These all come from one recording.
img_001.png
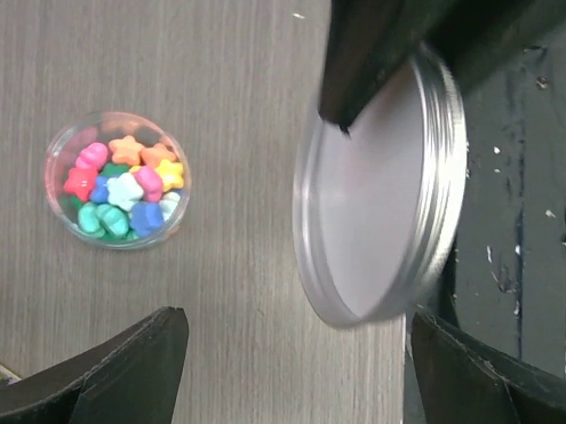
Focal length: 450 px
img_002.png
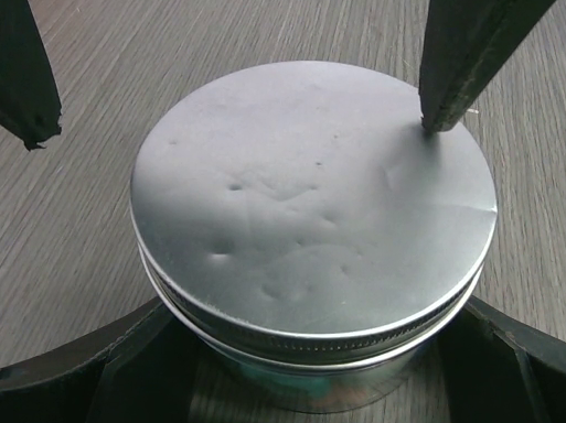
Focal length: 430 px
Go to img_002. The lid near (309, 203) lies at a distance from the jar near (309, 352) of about three centimetres.
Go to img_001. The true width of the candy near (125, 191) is seven centimetres.
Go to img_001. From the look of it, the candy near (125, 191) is twenty-eight centimetres from the camera.
